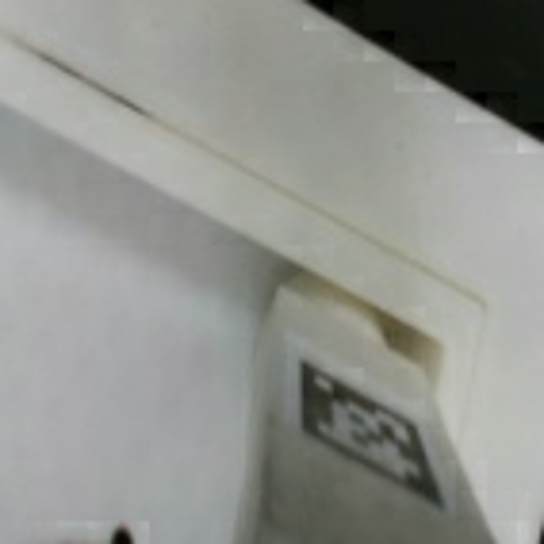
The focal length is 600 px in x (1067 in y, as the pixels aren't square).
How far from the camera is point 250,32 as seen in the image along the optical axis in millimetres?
114

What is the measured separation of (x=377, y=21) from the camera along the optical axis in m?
0.141

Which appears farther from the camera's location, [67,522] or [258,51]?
[67,522]

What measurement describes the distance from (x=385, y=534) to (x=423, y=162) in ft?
0.168

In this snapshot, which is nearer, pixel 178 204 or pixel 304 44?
pixel 304 44

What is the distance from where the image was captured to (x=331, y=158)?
0.380 feet

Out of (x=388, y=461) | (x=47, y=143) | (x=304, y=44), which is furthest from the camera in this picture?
(x=47, y=143)

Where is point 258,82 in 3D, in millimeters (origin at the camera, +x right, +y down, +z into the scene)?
(-2, -20, 115)

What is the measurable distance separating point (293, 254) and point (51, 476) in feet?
0.239

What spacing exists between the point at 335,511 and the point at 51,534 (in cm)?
10.1

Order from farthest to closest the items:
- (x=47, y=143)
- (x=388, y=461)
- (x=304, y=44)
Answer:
(x=47, y=143), (x=304, y=44), (x=388, y=461)

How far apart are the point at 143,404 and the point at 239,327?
1.00 inches

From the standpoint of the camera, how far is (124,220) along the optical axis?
0.146m

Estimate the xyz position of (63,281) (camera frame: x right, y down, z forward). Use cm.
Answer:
(-4.8, 0.1, 14.8)

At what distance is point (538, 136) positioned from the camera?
0.142m

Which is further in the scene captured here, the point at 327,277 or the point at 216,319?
the point at 216,319

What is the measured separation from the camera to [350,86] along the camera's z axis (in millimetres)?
114

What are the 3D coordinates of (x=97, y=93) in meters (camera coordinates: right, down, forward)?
(-0.032, -0.019, 0.117)

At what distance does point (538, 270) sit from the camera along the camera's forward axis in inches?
4.59

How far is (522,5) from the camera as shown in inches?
5.48

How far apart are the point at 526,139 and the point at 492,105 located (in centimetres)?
2.9

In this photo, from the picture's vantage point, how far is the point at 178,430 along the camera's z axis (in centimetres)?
15.1

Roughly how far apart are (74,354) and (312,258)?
2.51 inches
